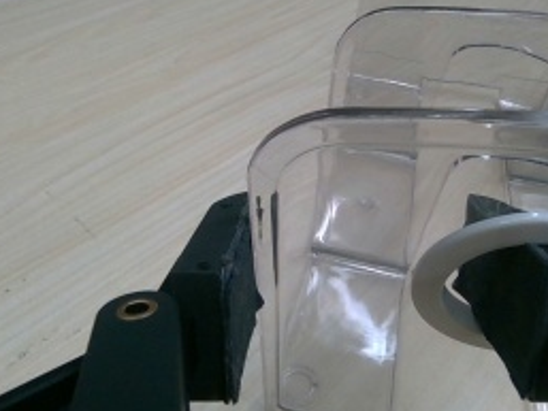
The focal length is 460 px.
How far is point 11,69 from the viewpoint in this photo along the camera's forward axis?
33.4 centimetres

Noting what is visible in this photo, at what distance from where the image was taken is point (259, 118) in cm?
29.9

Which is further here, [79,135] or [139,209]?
[79,135]

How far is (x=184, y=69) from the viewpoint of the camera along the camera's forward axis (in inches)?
13.20

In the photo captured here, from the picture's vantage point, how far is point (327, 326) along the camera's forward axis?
0.198m

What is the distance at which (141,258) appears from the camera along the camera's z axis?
227 millimetres

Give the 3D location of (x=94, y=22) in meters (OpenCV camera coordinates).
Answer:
(-0.141, -0.146, 0.380)

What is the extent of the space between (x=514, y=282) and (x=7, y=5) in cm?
44.7

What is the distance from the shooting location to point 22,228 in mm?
240

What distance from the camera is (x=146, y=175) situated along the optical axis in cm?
26.4

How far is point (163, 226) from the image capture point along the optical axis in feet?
0.788

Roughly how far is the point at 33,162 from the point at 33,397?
0.234 metres

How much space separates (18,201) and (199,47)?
17.3 centimetres

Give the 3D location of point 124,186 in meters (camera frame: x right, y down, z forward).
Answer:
(-0.079, -0.011, 0.259)

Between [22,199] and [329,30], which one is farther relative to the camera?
[329,30]

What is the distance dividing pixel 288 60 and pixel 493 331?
0.293 m

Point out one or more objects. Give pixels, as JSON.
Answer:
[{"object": "organizer", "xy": [382, 205]}]

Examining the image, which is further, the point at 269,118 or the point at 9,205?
the point at 269,118
